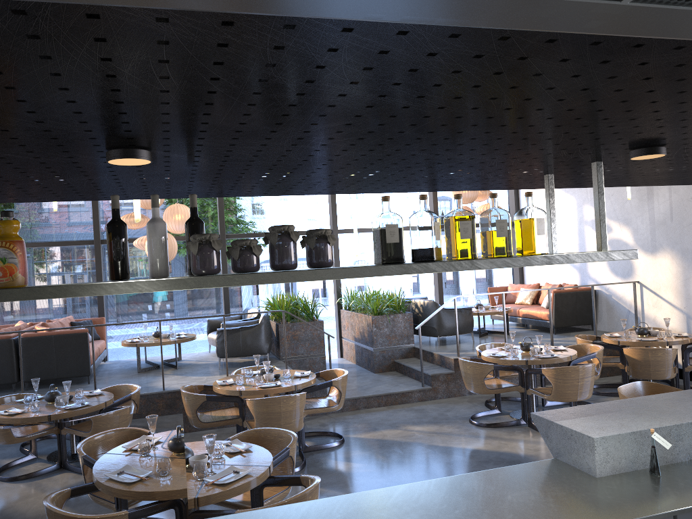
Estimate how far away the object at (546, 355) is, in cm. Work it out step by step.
Edges: (536, 357), (559, 355)
True span ≈ 25.6 cm
Span in pixels = √((559 - 536)² + (357 - 355)²) = 23 px
Focal length ≈ 600 px
Distance from the camera = focal length × true span / span in pixels = 600 × 25.6 / 23 = 667.8 cm
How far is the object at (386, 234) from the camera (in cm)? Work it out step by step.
Edges: (385, 195), (389, 263)
True span ≈ 27.5 cm
Span in pixels = √((389 - 385)² + (263 - 195)²) = 68 px
Distance from the camera = focal length × true span / span in pixels = 600 × 27.5 / 68 = 242.6 cm
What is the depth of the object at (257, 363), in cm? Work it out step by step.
Edges: (257, 354), (255, 374)
True span ≈ 22.2 cm
Span in pixels = √((257 - 255)² + (374 - 354)²) = 20 px
Distance from the camera = focal length × true span / span in pixels = 600 × 22.2 / 20 = 666.0 cm
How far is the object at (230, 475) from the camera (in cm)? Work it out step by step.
Edges: (206, 485), (249, 470)
True span ≈ 25.8 cm
Span in pixels = √((249 - 206)² + (485 - 470)²) = 46 px
Distance from the camera = focal length × true span / span in pixels = 600 × 25.8 / 46 = 336.5 cm
